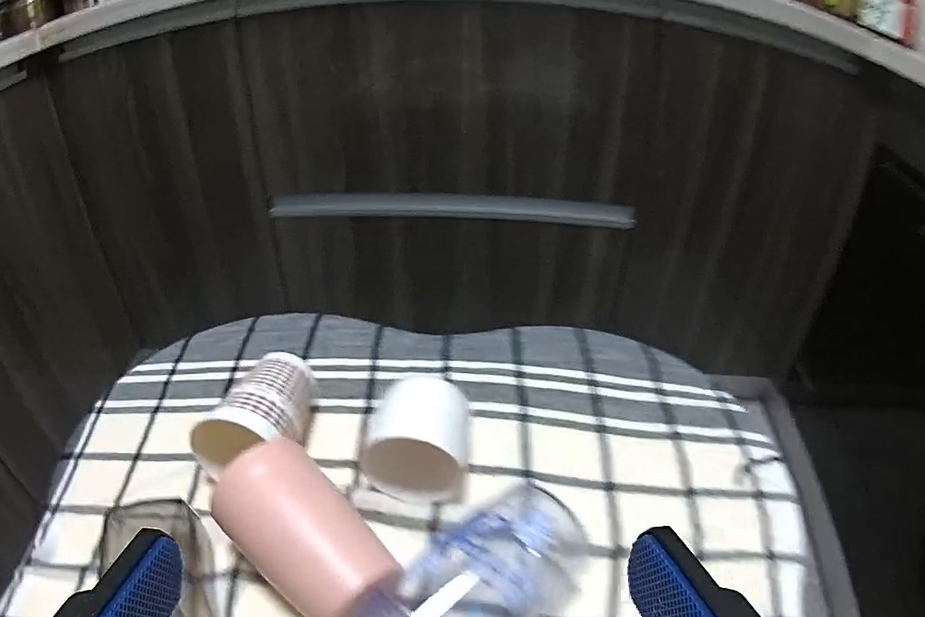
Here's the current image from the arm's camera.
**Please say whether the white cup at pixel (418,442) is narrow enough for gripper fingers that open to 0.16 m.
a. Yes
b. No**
a

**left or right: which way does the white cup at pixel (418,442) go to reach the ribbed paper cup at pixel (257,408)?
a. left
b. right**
a

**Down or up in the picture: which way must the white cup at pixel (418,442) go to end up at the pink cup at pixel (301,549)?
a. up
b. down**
b

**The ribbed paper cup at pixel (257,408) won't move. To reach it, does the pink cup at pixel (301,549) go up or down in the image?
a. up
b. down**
a

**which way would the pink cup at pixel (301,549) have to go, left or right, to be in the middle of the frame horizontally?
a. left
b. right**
b

